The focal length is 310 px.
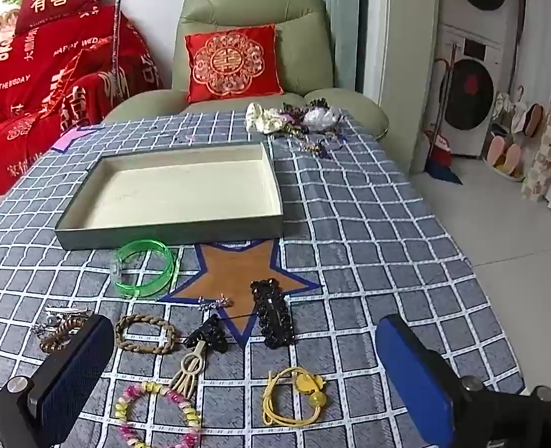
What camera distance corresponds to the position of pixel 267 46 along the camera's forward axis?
121.0cm

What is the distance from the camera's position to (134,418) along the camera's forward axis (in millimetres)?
195

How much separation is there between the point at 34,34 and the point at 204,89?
130.7 cm

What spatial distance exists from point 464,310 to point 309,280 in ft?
0.593

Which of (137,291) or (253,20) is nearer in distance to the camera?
(137,291)

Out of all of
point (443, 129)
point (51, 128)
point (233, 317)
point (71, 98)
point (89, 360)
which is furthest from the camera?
point (443, 129)

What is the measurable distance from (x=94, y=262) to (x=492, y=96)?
2333mm

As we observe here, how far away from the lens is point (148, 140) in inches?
23.87

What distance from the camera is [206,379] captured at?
9.09 inches

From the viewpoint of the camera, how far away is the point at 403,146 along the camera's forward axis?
150.3 centimetres

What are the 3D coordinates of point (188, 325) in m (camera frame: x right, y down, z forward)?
(-0.081, 0.096, 0.273)

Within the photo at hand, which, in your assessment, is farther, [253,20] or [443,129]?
[443,129]

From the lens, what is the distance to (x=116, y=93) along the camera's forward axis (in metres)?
1.101

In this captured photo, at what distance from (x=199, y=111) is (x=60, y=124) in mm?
583

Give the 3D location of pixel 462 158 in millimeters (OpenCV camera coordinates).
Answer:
(1370, -477, 1933)

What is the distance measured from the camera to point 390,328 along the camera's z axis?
9.8 centimetres

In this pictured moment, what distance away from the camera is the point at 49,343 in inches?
8.82

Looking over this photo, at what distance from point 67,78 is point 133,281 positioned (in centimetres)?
122.3

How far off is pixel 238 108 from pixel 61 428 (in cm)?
114.8

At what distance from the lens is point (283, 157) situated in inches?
21.26

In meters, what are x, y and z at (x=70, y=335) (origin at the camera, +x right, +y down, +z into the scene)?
(-0.202, 0.112, 0.246)

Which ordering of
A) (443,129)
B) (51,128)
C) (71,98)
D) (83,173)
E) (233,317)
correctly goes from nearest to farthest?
(233,317) < (83,173) < (71,98) < (51,128) < (443,129)
